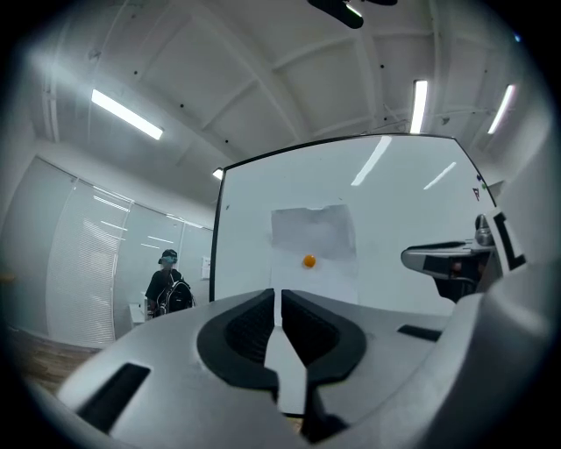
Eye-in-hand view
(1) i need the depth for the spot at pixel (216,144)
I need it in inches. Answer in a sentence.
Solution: From the viewpoint of this photo, the spot at pixel (216,144) is 91.9 in away.
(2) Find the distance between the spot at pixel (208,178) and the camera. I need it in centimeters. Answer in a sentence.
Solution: The spot at pixel (208,178) has a depth from the camera of 313.2 cm.
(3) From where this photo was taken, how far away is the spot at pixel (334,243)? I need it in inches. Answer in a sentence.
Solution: Measured from the camera, the spot at pixel (334,243) is 12.5 in away.
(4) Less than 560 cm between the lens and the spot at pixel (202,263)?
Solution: yes
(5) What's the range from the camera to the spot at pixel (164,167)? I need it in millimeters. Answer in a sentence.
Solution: The camera is separated from the spot at pixel (164,167) by 2265 mm.
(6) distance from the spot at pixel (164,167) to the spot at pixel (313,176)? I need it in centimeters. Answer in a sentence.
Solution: The spot at pixel (164,167) and the spot at pixel (313,176) sit about 347.0 cm from each other.
